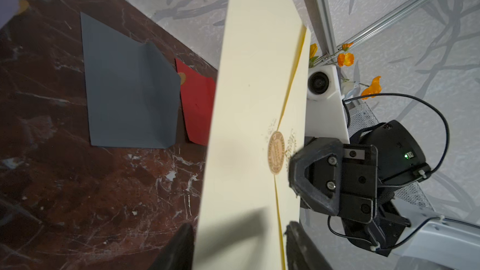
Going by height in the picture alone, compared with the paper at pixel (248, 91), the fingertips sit lower.
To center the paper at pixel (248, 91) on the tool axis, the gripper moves 0.4 cm right and 6.4 cm up.
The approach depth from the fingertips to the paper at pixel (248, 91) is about 1.8 cm.
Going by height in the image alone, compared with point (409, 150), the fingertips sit lower.
